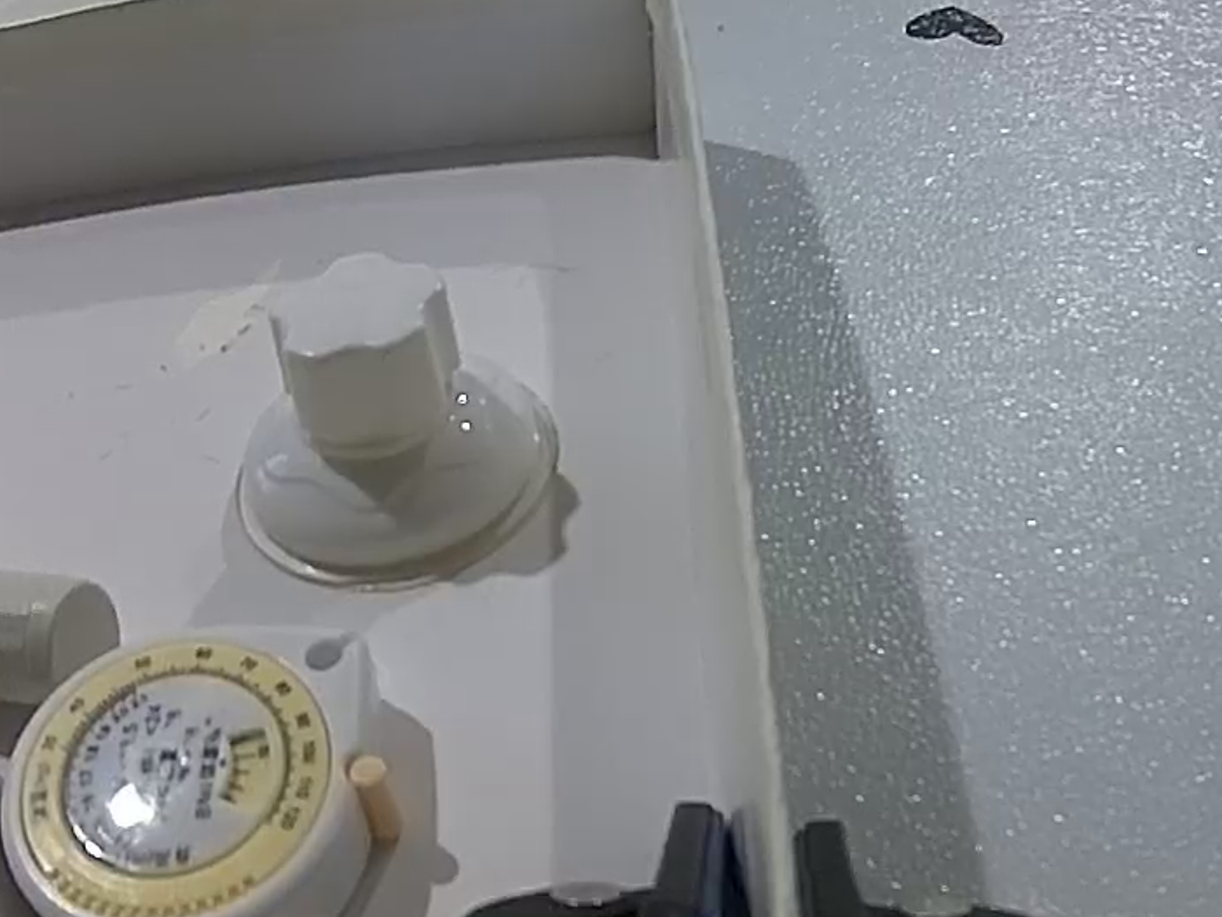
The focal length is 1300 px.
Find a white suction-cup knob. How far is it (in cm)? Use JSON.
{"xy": [367, 346], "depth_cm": 18.5}
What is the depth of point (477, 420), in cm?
20.8
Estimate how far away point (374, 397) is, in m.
0.19
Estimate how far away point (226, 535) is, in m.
0.21
